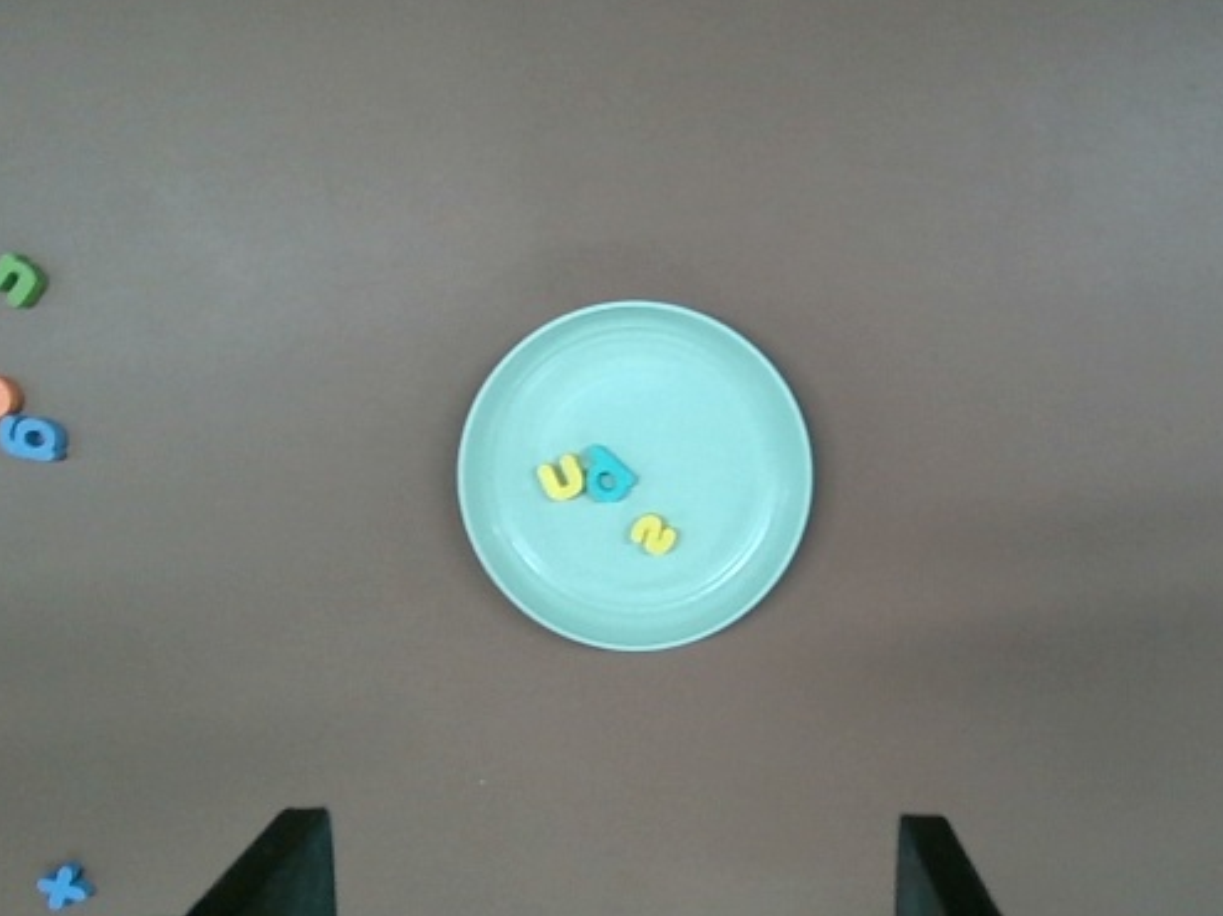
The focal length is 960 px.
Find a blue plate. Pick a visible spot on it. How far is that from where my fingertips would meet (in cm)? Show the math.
Where the fingertips would meet: at (623, 835), depth ≈ 16.4 cm
Blue plate: at (649, 382), depth ≈ 54.8 cm
Ahead = object depth − fingertip depth = 54.8 − 16.4 = 38.4 cm
Right of the fingertips ≈ -1.0 cm
Down from the fingertips ≈ -11.9 cm
Distance = √(ahead² + right² + down²) = √(38.4² + (-1.0)² + (-11.9)²) = 40.2 cm
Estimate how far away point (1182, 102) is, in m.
0.533
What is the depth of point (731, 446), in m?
0.553
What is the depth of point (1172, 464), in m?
0.562
